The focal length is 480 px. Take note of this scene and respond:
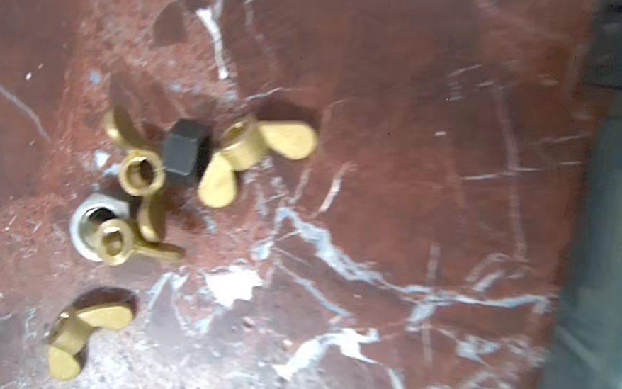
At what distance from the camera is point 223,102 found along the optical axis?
0.619ft

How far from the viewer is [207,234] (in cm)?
19.6

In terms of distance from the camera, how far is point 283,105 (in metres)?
0.19

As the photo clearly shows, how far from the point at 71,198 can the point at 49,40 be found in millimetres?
60

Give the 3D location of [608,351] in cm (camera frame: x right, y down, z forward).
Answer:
(9.0, 4.4, 14.6)

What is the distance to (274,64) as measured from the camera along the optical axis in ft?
0.61

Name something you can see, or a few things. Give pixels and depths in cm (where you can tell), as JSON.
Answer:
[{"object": "grey organizer box", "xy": [612, 234]}, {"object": "black hex nut", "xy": [185, 156], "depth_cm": 17.2}]

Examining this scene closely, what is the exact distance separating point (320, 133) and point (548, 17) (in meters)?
0.10

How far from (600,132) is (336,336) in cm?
12.6

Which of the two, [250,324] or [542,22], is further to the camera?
[250,324]

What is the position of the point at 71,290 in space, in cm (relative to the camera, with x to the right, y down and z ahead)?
(-9.7, 3.5, 20.4)

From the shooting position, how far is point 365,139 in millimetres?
186

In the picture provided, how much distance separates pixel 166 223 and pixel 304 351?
0.07m

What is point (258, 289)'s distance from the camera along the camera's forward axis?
0.648ft

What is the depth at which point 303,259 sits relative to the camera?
0.19m

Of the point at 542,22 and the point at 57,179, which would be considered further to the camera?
the point at 57,179

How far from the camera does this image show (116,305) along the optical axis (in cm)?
19.8
